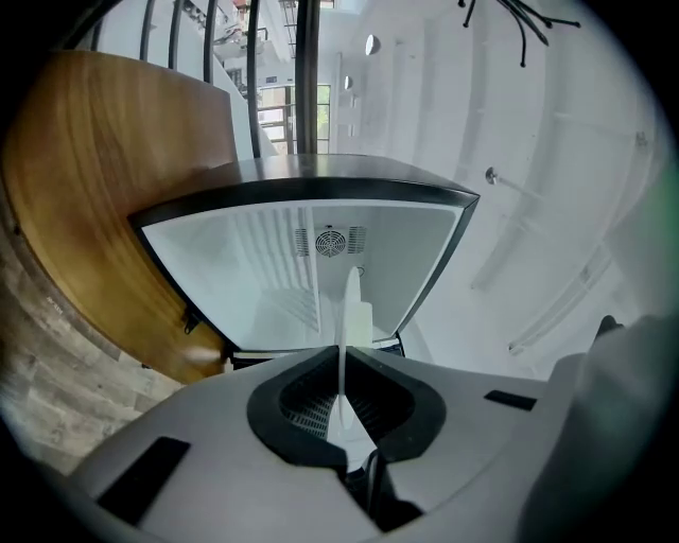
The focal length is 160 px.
what depth is point column 266, row 380 at
I need it in feet. ~0.2 ft
How much farther than point column 486, row 226 is point column 470, row 273 from the camera, in feet? ~1.6 ft
Of point column 472, row 272 and point column 482, row 335, which lies nearer to the camera? point column 482, row 335
Checking: how far is point column 286, row 377 from my camera right now, in feet? ~0.2 ft
Point column 326, row 307 — depth, in feet? ~1.8 ft
distance point column 326, row 307 and point column 266, row 380
I need it in feet. ~1.6 ft
